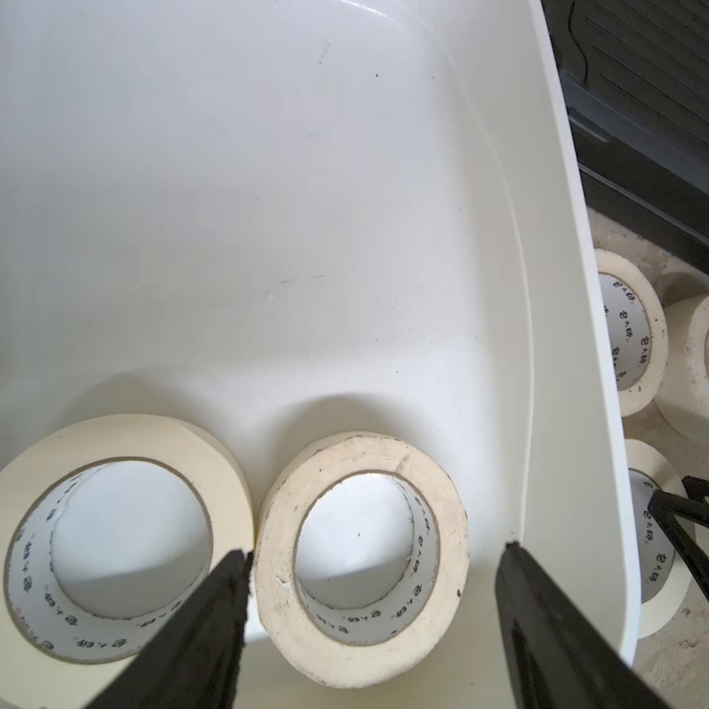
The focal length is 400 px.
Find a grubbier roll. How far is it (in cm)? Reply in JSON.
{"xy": [362, 454], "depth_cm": 21.6}
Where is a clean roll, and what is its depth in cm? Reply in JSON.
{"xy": [100, 439], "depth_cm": 18.1}
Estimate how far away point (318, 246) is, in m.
0.264
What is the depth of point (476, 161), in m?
0.286
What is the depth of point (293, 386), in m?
0.245
